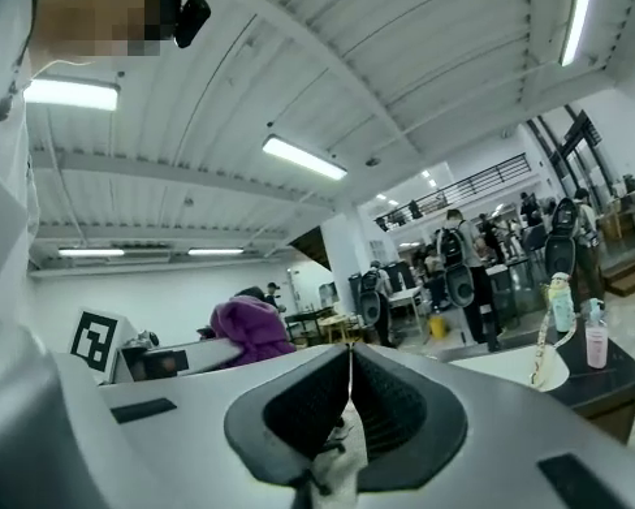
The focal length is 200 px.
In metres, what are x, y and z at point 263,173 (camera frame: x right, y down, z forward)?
(-0.756, -1.089, 2.562)

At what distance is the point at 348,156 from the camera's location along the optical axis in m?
2.571

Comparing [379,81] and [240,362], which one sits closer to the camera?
[240,362]

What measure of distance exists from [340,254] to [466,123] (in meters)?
3.245

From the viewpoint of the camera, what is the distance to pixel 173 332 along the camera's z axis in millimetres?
3619

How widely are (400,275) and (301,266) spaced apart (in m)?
2.492

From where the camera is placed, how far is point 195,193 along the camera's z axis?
8.315 feet

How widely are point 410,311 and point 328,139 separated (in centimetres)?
283.3

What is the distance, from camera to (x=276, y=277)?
516.1cm

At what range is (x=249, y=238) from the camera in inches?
167.19

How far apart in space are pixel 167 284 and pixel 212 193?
2510 millimetres

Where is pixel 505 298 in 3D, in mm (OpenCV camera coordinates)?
(2565, 654, 1963)

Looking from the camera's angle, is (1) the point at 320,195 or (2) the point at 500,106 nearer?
(2) the point at 500,106

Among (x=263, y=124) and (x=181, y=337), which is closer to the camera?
(x=263, y=124)

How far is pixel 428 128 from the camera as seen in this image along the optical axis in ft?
6.996

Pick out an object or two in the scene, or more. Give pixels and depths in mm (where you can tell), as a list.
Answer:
- cabinet (603,398)
- purple cloth (247,323): 204 mm

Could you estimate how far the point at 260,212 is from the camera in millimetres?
3686

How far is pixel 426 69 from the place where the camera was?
125.2 cm
